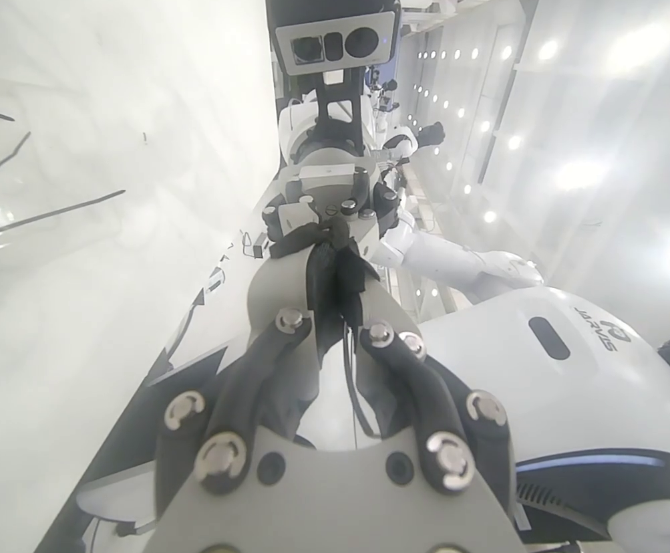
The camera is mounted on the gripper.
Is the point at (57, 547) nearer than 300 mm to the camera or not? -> no
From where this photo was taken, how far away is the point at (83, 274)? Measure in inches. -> ~9.6 in
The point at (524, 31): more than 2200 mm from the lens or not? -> yes
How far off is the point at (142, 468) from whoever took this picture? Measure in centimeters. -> ~46.4 cm
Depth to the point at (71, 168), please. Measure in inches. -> ~8.8 in
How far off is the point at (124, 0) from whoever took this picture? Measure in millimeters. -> ~249 mm
